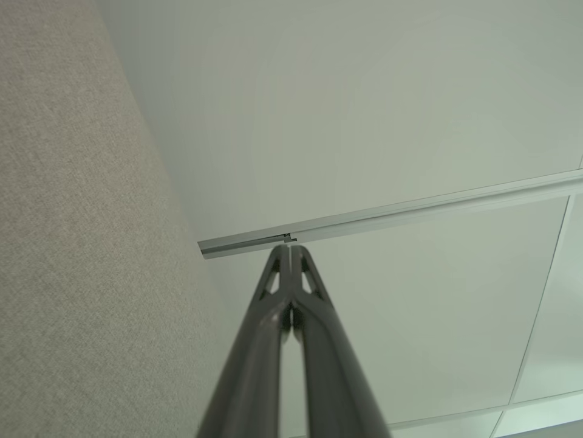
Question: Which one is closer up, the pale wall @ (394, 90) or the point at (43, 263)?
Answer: point at (43, 263)

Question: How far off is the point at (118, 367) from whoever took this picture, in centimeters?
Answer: 20.6

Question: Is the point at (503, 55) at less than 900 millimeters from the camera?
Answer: Yes

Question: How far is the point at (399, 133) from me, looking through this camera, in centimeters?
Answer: 57.6

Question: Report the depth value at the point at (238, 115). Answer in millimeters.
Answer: 566

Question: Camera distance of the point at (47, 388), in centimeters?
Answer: 15.3

